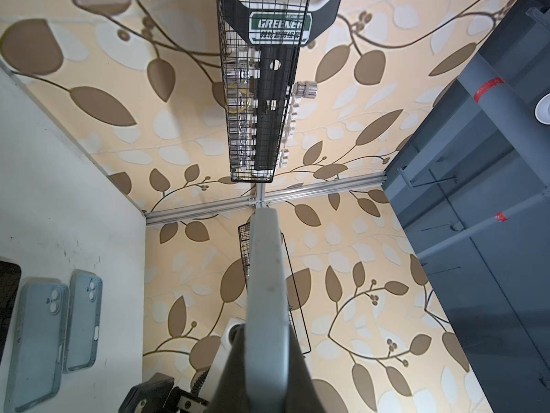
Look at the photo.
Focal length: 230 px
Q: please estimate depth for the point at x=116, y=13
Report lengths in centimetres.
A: Depth: 34.0 centimetres.
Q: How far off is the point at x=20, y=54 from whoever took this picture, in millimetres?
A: 348 millimetres from the camera.
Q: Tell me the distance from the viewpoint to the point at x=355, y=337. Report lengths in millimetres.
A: Somewhere near 720 millimetres.
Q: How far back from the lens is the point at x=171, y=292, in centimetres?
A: 74.0 centimetres, roughly.
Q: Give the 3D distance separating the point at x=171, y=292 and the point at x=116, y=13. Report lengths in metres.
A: Roughly 0.678 metres in a straight line.
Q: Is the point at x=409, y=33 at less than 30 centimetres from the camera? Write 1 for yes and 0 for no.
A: 0
